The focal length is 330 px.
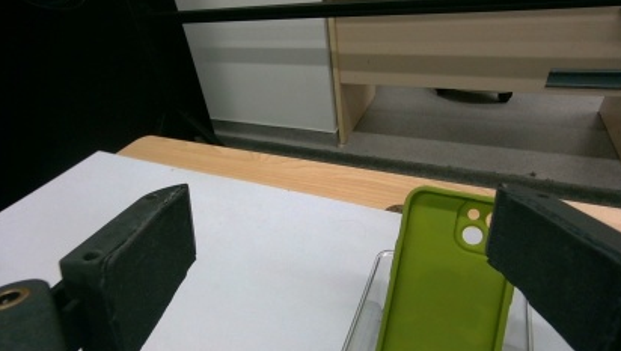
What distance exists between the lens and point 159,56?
1.390m

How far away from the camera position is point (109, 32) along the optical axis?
1291 millimetres

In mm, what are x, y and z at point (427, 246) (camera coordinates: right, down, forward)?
(83, 50, 231)

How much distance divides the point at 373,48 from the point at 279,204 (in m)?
1.093

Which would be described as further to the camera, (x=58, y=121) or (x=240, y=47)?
(x=240, y=47)

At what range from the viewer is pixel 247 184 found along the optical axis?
45.9cm

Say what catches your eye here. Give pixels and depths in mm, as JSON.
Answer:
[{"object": "phone", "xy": [443, 289], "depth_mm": 224}]

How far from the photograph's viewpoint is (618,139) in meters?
1.355

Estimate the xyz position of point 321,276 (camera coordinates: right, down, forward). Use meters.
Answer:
(0.011, 0.100, 0.323)

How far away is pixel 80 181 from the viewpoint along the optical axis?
0.525 m

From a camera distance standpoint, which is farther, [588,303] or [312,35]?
[312,35]

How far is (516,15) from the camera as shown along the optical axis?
3.454 feet

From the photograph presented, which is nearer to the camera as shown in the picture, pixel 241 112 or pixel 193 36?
pixel 193 36

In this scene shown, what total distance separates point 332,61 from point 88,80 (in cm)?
98.2

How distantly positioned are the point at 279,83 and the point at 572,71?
112.9 cm

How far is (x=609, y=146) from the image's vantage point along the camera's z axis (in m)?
1.393

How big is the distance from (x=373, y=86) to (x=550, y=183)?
1.031 metres

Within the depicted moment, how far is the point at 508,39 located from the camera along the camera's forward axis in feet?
3.620
